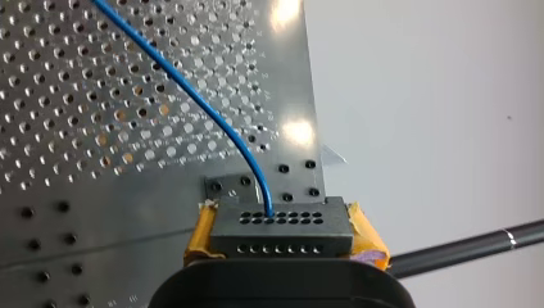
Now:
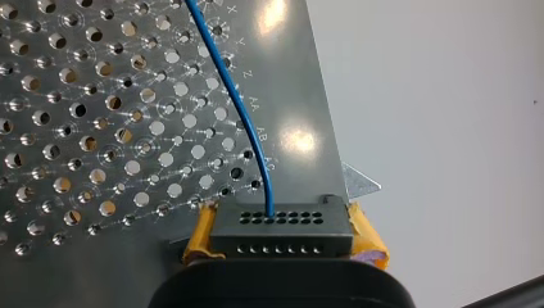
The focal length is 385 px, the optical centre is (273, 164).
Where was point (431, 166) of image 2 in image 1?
[383, 151]
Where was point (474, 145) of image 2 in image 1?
[415, 140]
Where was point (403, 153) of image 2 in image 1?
[364, 140]
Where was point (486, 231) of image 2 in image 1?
[418, 201]
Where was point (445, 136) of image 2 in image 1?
[395, 131]
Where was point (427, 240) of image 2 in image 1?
[375, 202]
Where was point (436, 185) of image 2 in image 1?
[385, 164]
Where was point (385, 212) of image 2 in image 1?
[348, 179]
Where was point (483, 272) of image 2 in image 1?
[413, 230]
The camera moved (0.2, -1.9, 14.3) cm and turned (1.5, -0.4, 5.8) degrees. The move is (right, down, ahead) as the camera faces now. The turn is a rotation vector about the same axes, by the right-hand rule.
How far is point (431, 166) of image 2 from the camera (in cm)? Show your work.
In image 1: (383, 151)
Lens distortion: small
Corrected for the turn = (383, 151) rotated by (-1.5, 0.4, -5.8) degrees = (384, 150)
Disparity in x = 384 - 431 = -47 px
Pixels from centre = 384 - 273 = 111 px
Depth = (focal length * move right - pixels from centre * move ahead) / disparity = (385 * 0.2 - 111 * 14.3) / (-47) = (77 - 1587.3) / (-47) = -1510.3 / (-47) = 32.1 cm
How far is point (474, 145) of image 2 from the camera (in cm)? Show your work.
In image 1: (415, 140)
Lens distortion: small
Corrected for the turn = (415, 140) rotated by (-1.5, 0.4, -5.8) degrees = (415, 136)
Disparity in x = 415 - 474 = -59 px
Pixels from centre = 415 - 273 = 142 px
Depth = (focal length * move right - pixels from centre * move ahead) / disparity = (385 * 0.2 - 142 * 14.3) / (-59) = (77 - 2030.6) / (-59) = -1953.6 / (-59) = 33.1 cm
